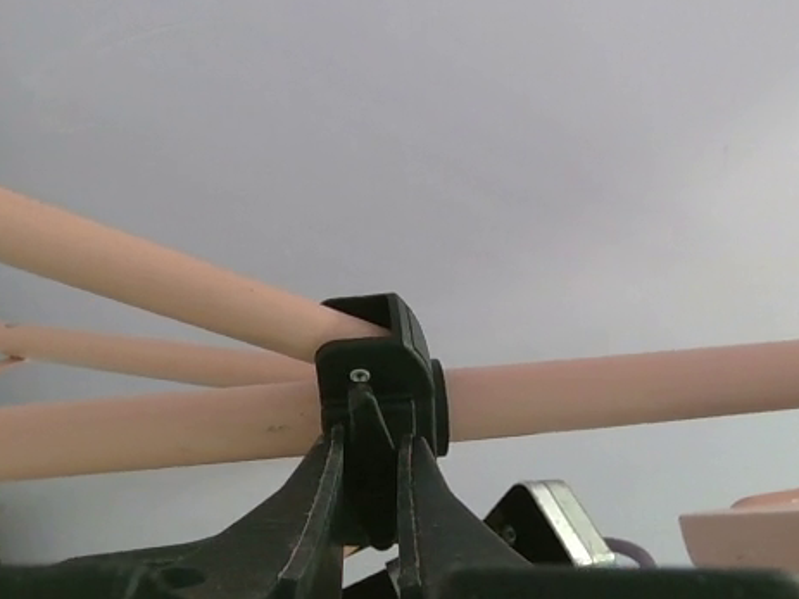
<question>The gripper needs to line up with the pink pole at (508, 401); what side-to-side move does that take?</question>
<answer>Right: 1.3 in.</answer>
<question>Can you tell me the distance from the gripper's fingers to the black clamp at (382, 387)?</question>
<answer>0.6 in.</answer>
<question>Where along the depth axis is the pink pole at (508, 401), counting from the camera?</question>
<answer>6.6 in.</answer>
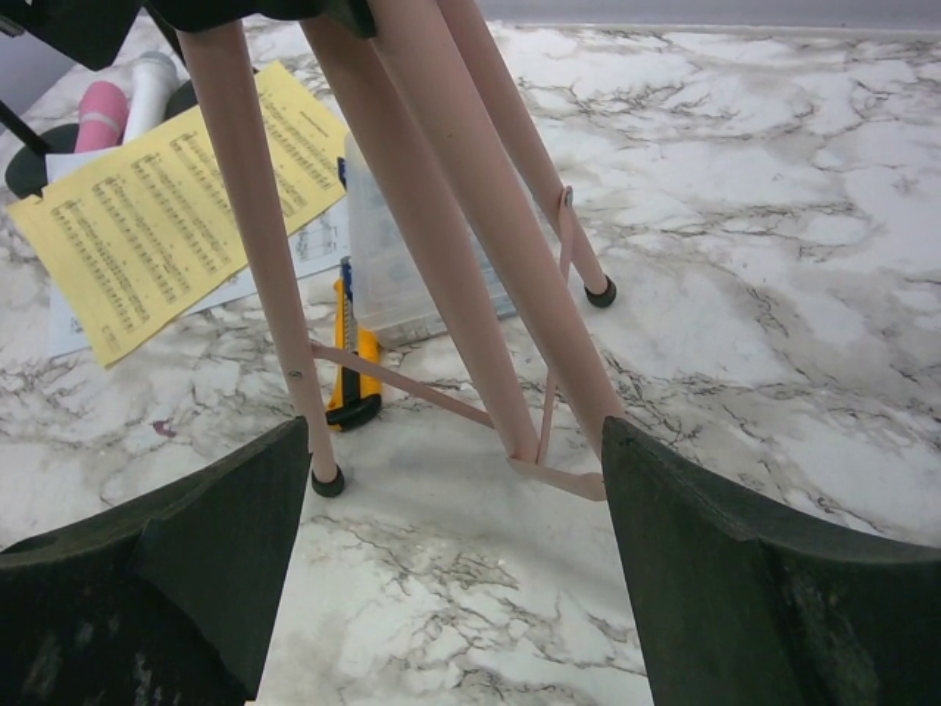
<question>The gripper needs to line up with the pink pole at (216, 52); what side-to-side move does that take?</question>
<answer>Left: 2.0 in.</answer>
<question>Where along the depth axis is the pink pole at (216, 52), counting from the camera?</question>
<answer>4.8 in.</answer>
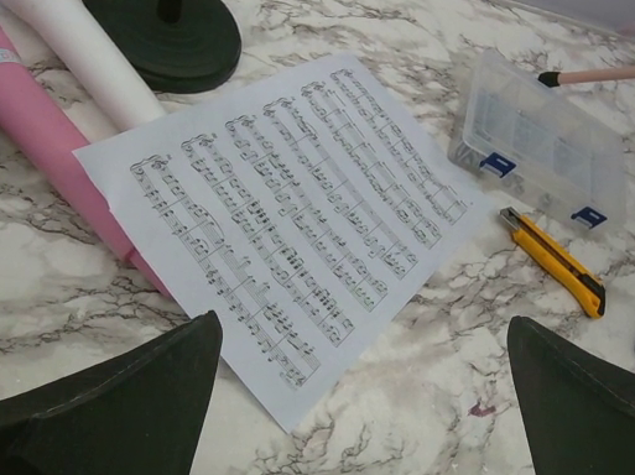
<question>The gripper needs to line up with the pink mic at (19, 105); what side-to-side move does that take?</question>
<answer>Left: 8.2 in.</answer>
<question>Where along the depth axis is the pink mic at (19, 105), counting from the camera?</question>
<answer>11.1 in.</answer>
